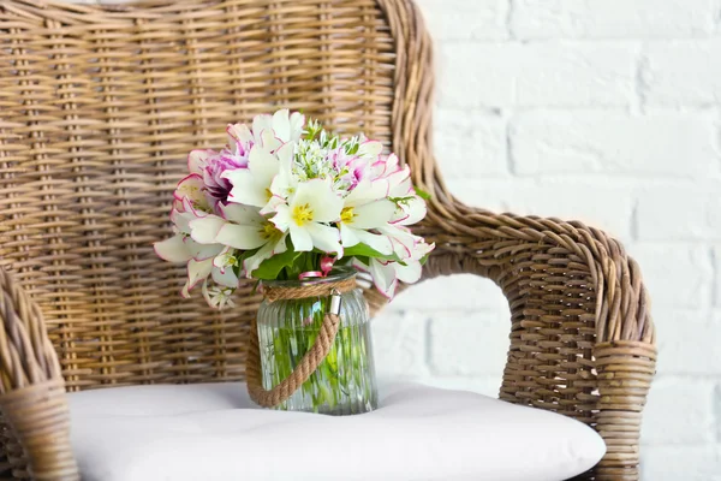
- How far should the jaws open to grab the glass jar near 301,336? Tell me briefly.
- About 12cm.
- Figure out the length of the jar rim near 308,281. Tell me briefly.
- Probably 9cm.
